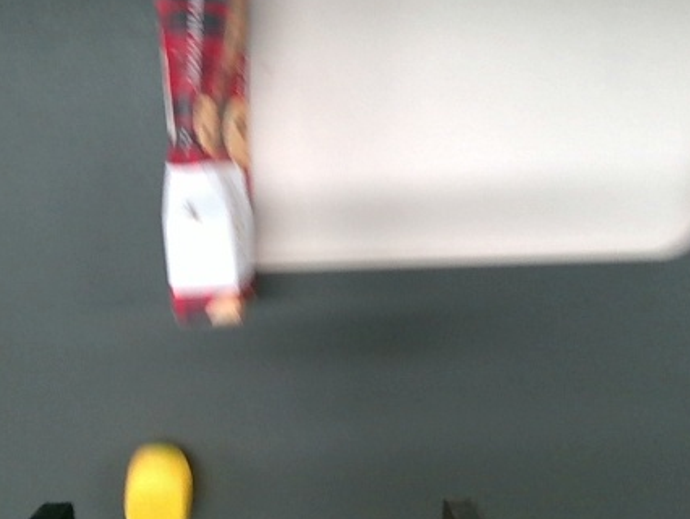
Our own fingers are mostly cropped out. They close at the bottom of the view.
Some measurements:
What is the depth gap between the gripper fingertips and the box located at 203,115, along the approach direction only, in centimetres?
about 25.0 cm
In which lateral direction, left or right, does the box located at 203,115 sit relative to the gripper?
left
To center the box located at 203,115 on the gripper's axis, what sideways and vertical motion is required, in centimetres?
left 4.7 cm / up 12.8 cm
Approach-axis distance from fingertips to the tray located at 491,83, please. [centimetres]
about 28.7 cm
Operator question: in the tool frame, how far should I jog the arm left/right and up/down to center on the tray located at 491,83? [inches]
right 5.6 in / up 6.1 in
